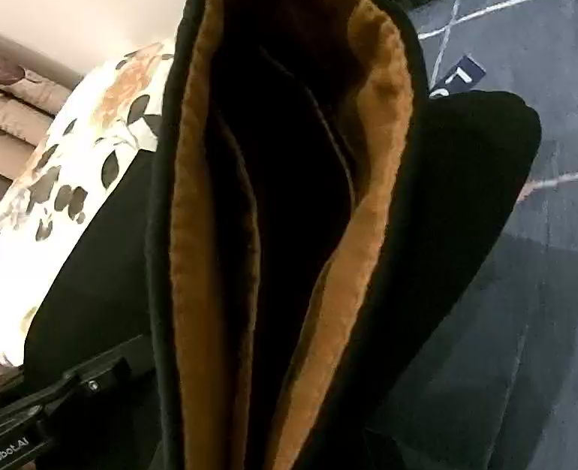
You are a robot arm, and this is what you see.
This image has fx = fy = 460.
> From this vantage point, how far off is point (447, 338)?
roughly 15.6 cm
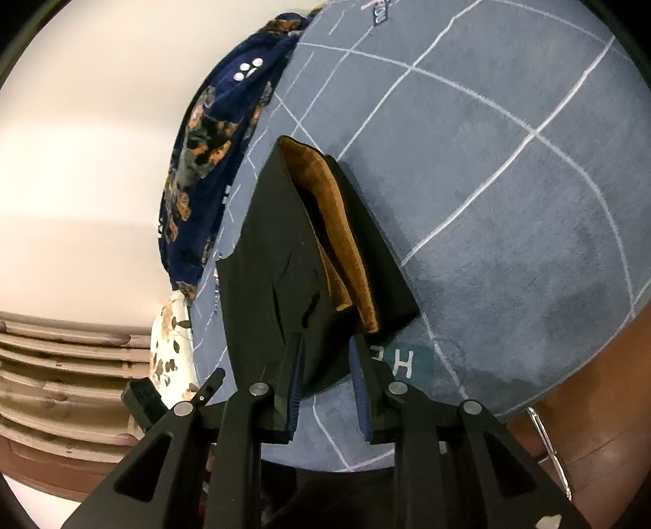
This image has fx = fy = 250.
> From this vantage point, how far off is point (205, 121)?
roughly 37.4 cm
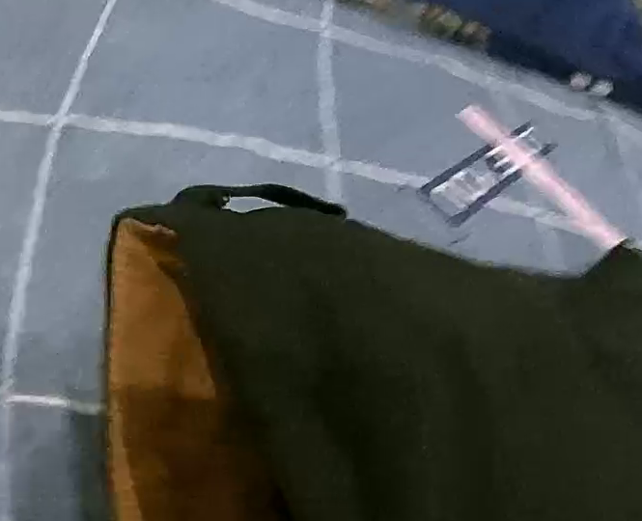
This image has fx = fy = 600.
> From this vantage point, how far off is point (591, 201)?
roughly 35.6 cm
